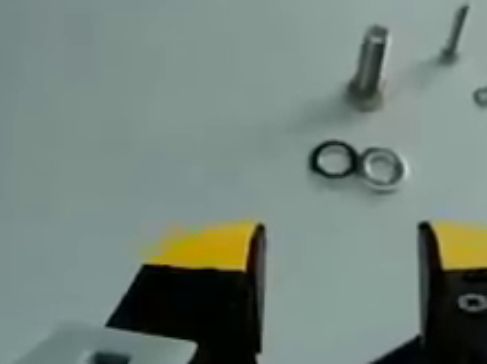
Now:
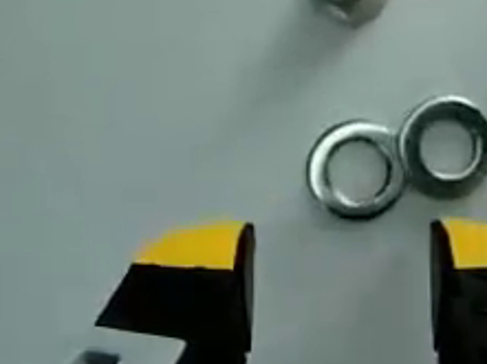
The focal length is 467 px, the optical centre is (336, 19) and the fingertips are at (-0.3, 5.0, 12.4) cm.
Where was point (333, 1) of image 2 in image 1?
[357, 92]
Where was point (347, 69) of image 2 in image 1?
[349, 124]
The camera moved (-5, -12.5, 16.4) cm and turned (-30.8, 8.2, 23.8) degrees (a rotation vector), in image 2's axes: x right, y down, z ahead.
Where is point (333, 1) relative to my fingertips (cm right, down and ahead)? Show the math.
In image 1: (357, 92)
Lens distortion: small
Without the rotation = (357, 92) rotated by (30.8, -8.2, -23.8) degrees = (264, -163)
Shift in y = -163 − 1 = -164 px
Pixels from centre = -163 − 19 = -182 px
Depth = (focal length × move down − pixels from centre × move ahead) / shift = (467 × (-12.5) − (-182) × 16.4) / (-164) = (-5837.5 − (-2984.8)) / (-164) = -2852.7 / (-164) = 17.4 cm
Right of the camera = (x − centre x) × depth / focal length = (333 − 336) × 17.4 / 467 = -0.1 cm
Down from the camera = (y − centre y) × depth / focal length = (1 − 19) × 17.4 / 467 = -0.7 cm
Offset = (right, down, depth) − fingertips = (-0.1, -0.7, 17.4) − (-0.3, 5.0, 12.4) = (0.2, -5.7, 5.0) cm
Would closing now pinch that exact spot? no
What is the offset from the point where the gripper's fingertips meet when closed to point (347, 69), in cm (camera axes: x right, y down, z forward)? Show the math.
In image 1: (349, 124)
Lens distortion: small
Without the rotation = (349, 124) rotated by (30.8, -8.2, -23.8) degrees = (270, -127)
Shift in y = -127 − 69 = -196 px
Pixels from centre = -127 − 19 = -146 px
Depth = (focal length × move down − pixels from centre × move ahead) / shift = (467 × (-12.5) − (-146) × 16.4) / (-196) = (-5837.5 − (-2394.4)) / (-196) = -3443.1 / (-196) = 17.6 cm
Right of the camera = (x − centre x) × depth / focal length = (347 − 336) × 17.6 / 467 = 0.4 cm
Down from the camera = (y − centre y) × depth / focal length = (69 − 19) × 17.6 / 467 = 1.9 cm
Offset = (right, down, depth) − fingertips = (0.4, 1.9, 17.6) − (-0.3, 5.0, 12.4) = (0.7, -3.1, 5.2) cm
Would closing now pinch that exact spot? no
